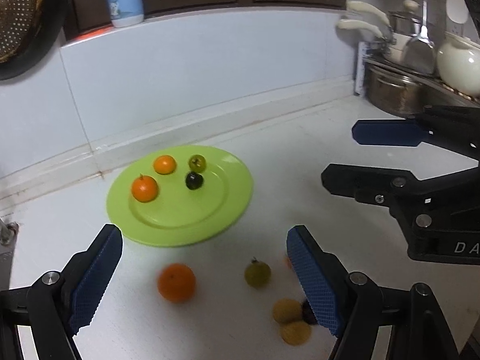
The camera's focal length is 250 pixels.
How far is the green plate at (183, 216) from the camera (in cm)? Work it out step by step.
True size ≈ 21.3 cm
Edge pixels: (108, 215), (251, 177)
Size in the image = √((251 − 108)² + (215 − 177)²) = 148 px
Distance from the camera = focal length × true size ÷ size in the image = 250 × 21.3 ÷ 148 = 36.0 cm
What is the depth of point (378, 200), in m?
0.10
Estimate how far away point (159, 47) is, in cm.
39.4
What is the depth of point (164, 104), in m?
0.45
